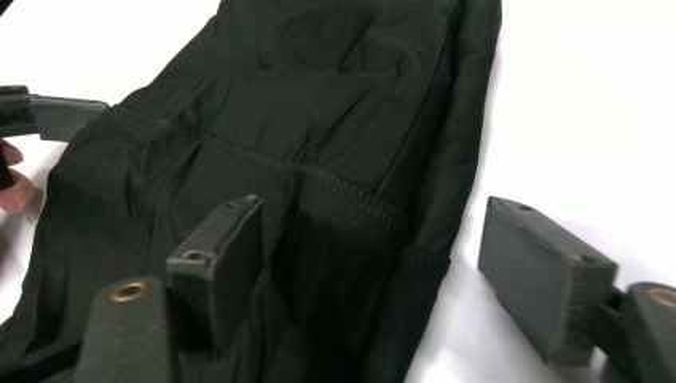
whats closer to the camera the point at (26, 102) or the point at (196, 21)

the point at (26, 102)

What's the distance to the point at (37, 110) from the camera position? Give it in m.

roughly 0.190 meters

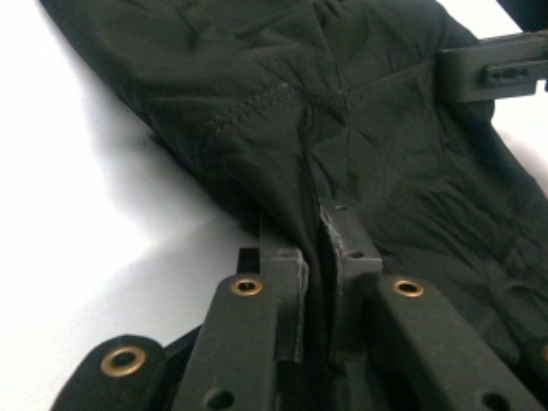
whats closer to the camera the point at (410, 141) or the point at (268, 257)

the point at (268, 257)

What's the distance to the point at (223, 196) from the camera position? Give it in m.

roughly 0.102 meters

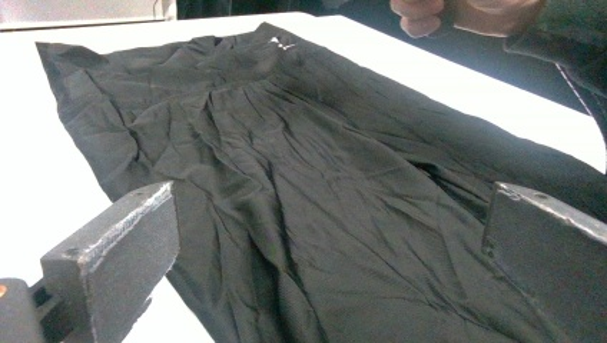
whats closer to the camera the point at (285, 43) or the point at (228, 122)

the point at (228, 122)

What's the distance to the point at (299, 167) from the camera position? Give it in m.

roughly 0.238 meters

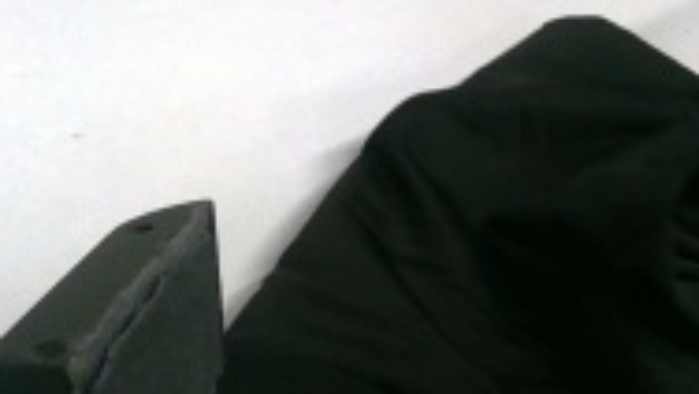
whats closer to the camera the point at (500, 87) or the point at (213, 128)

the point at (213, 128)

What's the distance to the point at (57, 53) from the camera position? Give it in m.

roughly 0.203 meters

